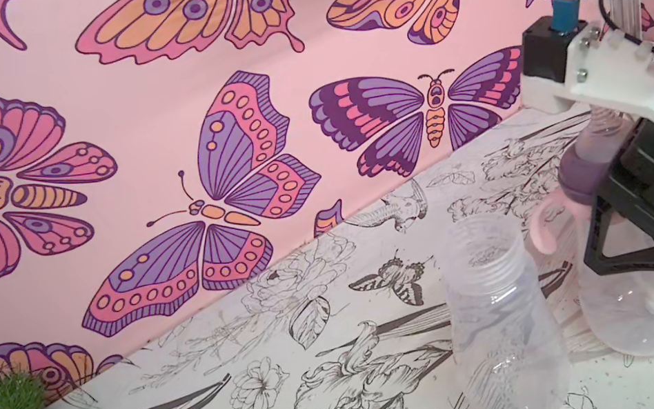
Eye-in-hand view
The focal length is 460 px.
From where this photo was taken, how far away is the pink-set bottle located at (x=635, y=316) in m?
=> 0.289
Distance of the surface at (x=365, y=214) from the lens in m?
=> 0.619
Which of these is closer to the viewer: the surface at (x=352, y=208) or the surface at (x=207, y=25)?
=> surface at (x=207, y=25)
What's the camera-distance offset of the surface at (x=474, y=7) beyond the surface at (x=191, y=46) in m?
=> 0.095
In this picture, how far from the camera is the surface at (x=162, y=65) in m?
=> 0.541
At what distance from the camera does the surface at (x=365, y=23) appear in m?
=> 0.597
